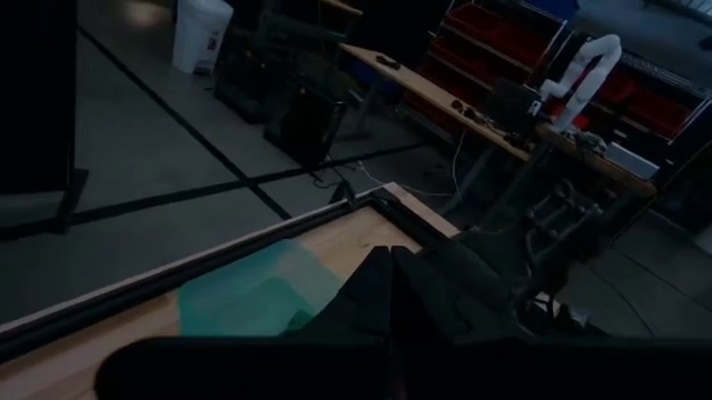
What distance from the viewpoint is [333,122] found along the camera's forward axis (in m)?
2.580

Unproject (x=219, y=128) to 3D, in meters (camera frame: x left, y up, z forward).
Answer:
(1.019, 0.555, 2.636)

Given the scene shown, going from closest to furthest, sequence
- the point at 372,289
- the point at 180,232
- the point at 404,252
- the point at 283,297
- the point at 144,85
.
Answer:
the point at 372,289
the point at 404,252
the point at 283,297
the point at 180,232
the point at 144,85

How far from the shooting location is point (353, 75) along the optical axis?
415.6cm

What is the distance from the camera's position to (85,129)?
200.5cm

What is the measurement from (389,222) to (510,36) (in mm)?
3860

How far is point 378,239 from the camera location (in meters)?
0.754

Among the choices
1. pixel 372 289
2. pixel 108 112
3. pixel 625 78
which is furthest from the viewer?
pixel 625 78

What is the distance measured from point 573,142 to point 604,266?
1.911 meters

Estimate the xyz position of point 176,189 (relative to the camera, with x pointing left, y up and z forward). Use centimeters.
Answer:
(97.6, 7.7, 192.0)

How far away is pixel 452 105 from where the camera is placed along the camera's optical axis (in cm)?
298.6

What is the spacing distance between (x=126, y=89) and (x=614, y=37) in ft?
10.352

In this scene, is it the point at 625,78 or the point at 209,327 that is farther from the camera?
the point at 625,78

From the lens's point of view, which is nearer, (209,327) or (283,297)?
(209,327)

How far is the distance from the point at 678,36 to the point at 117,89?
4.868m

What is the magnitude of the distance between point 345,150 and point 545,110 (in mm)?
1586

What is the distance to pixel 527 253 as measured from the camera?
31.0cm

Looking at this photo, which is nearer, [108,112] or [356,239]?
[356,239]

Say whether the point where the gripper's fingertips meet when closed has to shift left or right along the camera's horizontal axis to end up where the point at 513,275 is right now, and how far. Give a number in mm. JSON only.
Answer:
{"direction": "right", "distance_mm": 112}

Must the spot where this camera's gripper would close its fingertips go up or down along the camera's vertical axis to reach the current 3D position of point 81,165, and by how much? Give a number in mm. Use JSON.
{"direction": "up", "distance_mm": 212}

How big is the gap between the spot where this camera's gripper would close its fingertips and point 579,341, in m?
0.075

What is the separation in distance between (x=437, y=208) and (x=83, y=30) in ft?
10.975

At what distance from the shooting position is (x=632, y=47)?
11.664 feet

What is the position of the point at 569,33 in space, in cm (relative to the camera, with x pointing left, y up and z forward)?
(-211.3, 170.7, 357.6)

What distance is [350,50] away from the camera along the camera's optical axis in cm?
317.9

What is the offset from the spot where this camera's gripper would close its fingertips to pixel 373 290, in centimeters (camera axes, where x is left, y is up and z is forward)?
(0.7, 0.1, -3.5)

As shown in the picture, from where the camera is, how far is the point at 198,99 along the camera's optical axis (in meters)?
2.867
